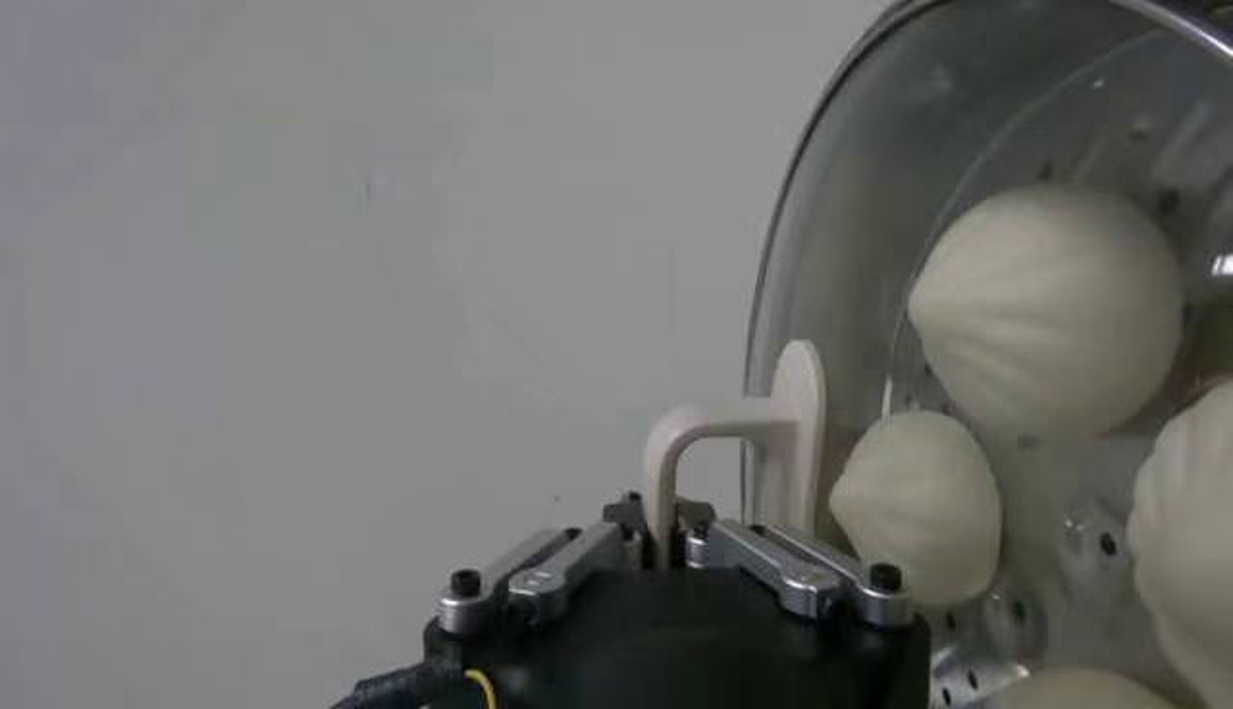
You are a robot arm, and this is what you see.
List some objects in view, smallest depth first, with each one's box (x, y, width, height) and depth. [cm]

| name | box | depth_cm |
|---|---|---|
| white steamed bun | [1127, 383, 106, 324] | 11.3 |
| white steamed bun | [907, 185, 276, 250] | 16.5 |
| white steamed bun | [830, 412, 172, 193] | 23.7 |

